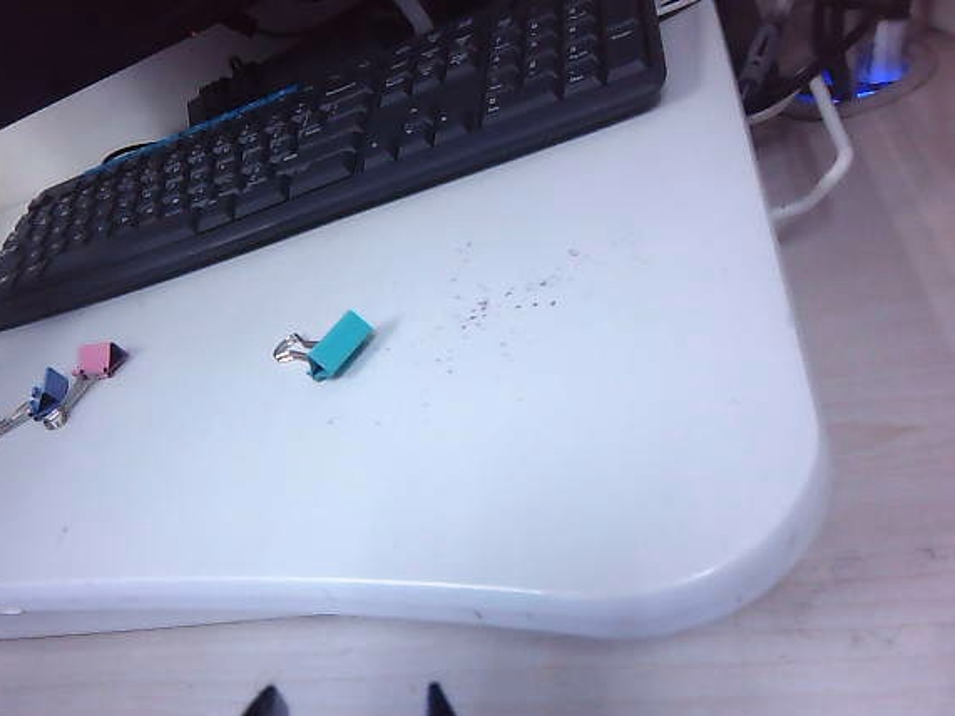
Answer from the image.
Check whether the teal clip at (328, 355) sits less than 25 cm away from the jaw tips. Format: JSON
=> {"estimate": true}
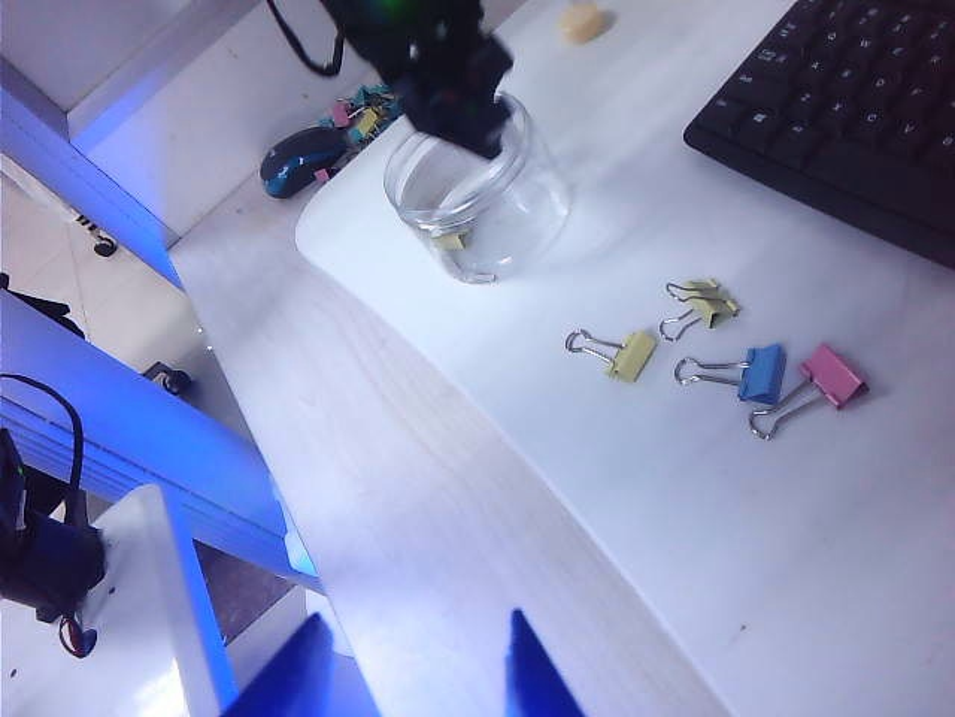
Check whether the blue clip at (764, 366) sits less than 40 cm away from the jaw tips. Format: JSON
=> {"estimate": true}
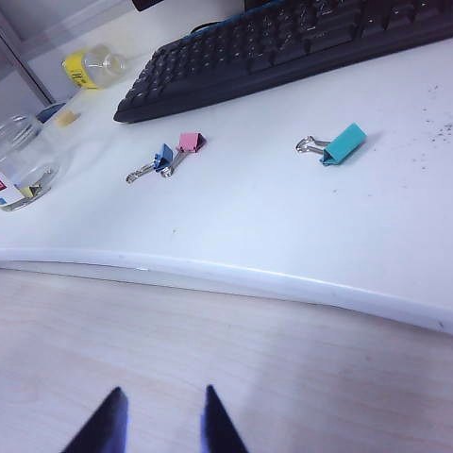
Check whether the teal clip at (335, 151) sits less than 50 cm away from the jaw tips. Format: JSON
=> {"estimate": true}
